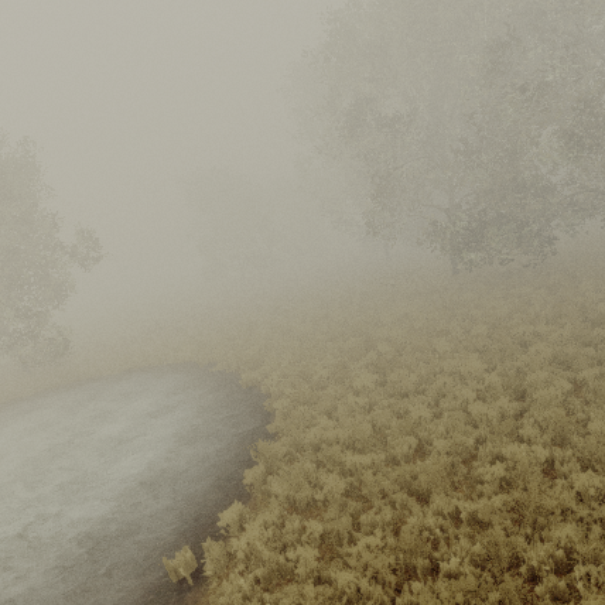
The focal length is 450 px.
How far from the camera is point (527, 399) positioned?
9570 millimetres

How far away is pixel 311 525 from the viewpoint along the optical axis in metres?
6.65

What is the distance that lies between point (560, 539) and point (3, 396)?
22.5 m

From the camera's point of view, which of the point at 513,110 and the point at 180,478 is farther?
the point at 513,110

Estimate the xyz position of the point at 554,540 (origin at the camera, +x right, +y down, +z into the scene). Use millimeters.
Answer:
(3192, 3019, 5252)

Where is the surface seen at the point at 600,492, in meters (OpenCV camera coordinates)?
(4.46, 2.86, 6.28)

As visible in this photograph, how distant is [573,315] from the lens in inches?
571

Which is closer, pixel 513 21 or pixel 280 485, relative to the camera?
pixel 280 485

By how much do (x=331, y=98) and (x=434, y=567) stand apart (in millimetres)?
25908

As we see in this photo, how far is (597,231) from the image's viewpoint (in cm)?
3496

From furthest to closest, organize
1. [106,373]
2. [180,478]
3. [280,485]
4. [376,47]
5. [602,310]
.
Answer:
[376,47], [106,373], [602,310], [180,478], [280,485]

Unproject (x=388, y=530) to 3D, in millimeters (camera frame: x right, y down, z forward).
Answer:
(1257, 3363, 6227)

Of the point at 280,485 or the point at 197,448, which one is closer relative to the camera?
the point at 280,485

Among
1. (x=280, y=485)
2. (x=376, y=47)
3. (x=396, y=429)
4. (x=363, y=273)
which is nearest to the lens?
(x=280, y=485)

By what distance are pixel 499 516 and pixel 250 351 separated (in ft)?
41.8

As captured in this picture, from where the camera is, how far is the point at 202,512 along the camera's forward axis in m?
8.35

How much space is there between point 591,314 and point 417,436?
370 inches

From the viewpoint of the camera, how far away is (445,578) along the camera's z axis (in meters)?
5.16

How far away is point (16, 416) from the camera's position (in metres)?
17.8

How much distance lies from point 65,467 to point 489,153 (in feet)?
73.4
